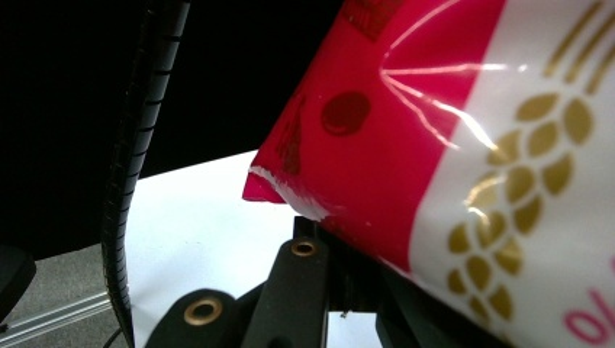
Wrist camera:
Operator: Which sits in front relative to the camera, point (86, 283) or point (153, 325)? Reply in plain English.
Robot: I'd say point (153, 325).
Operator: Point (170, 180) is how far from the camera? Reply in plain English.
Robot: Looks like 376 mm.
Operator: How far off is point (61, 300) from whoever took this picture? Reply in plain English.
Robot: That's 1026 mm.
Operator: From where the camera is, is point (292, 250) the more distant one compared to point (39, 292)? True or false?
Robot: False.
Operator: How far is it from point (54, 289) over to point (292, 250)? Reply in plain English.
Robot: approx 1367 mm
